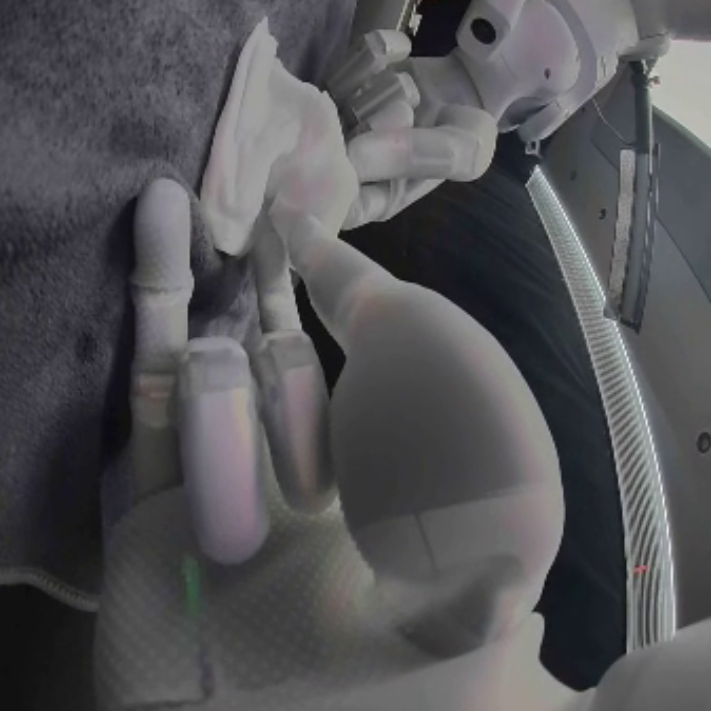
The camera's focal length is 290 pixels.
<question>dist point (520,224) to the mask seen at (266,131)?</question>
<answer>about 1.930 m</answer>
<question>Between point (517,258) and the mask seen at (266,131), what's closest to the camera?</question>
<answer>the mask seen at (266,131)</answer>
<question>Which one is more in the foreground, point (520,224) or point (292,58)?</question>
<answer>point (292,58)</answer>
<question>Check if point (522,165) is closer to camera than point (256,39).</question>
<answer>no</answer>
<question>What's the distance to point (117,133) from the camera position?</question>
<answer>about 0.045 m</answer>
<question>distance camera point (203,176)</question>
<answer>about 0.091 m</answer>
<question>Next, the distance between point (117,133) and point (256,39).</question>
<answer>about 0.066 m</answer>
